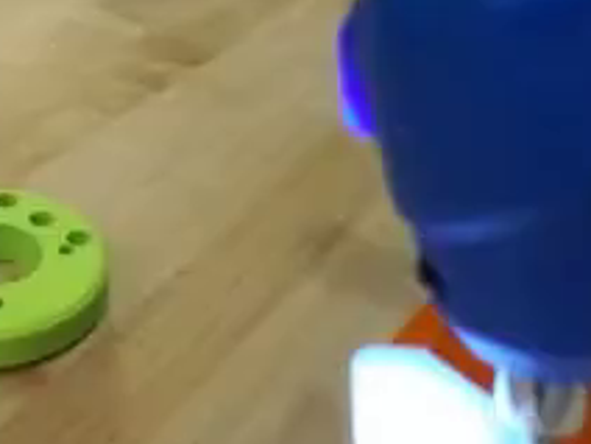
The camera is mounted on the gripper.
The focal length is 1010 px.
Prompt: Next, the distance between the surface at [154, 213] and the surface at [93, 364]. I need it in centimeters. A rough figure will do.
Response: ~10 cm

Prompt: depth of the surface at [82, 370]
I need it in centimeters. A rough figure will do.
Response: It's 38 cm away.

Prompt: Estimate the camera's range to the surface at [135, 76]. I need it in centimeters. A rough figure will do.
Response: It's 55 cm away.

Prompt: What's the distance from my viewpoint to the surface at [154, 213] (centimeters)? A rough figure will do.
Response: It's roughly 46 cm from the lens.

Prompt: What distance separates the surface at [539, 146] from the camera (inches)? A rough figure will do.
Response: I'd say 4 in.

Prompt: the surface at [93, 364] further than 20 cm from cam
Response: Yes

